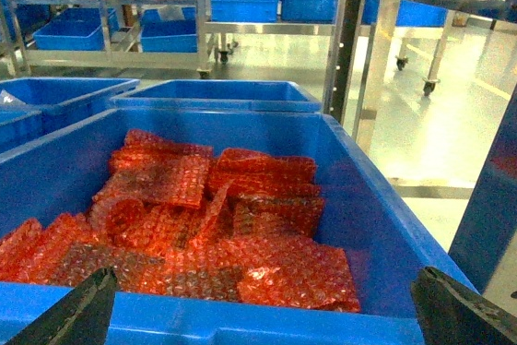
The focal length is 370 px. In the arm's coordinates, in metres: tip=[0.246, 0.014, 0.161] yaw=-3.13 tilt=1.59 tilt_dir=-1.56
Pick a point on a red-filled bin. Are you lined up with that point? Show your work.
Red-filled bin: at (205, 233)
Spot straight below the gripper: below the picture
Offset right in the picture ≈ -0.034 m
Offset up in the picture ≈ 0.216 m
Picture right, in the arm's axes = (cos(yaw), sin(yaw)) = (cos(-3.13), sin(-3.13)) = (-1.000, -0.012)
Picture up, in the arm's axes = (-sin(yaw), cos(yaw)) = (0.012, -1.000)
Move = offset right × picture right + offset up × picture up = -0.034 × (-1.000, -0.012) + 0.216 × (0.012, -1.000) = (0.037, -0.216) m
Goal = tip + move = (0.246, 0.014) + (0.037, -0.216) = (0.283, -0.202) m
Distance to move = √(0.037² + (-0.216)²) = 0.219 m
Lined up (within 0.02 m)? 0.219 ≥ 0.02, so no
